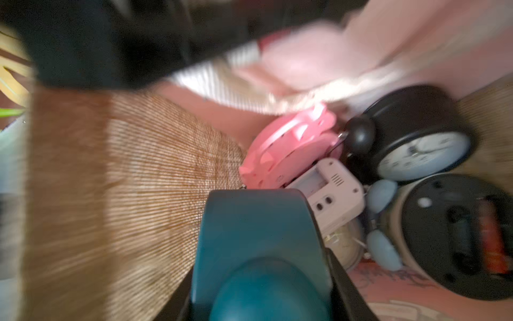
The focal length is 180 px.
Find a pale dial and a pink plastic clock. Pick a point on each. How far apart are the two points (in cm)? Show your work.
Pale dial: pixel (426, 157), depth ≈ 15.3 cm
Pink plastic clock: pixel (291, 147), depth ≈ 15.2 cm
Offset in the image plane ≈ 11.6 cm
Depth offset = 15.3 − 15.2 = 0.1 cm
Total distance = √(offset in the image plane² + depth offset²) = √(11.6² + 0.1²) = 11.6 cm
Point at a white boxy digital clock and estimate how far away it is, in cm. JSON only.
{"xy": [330, 191], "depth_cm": 16.6}
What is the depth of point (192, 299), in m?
0.06
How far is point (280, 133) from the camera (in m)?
0.14
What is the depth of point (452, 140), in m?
0.14
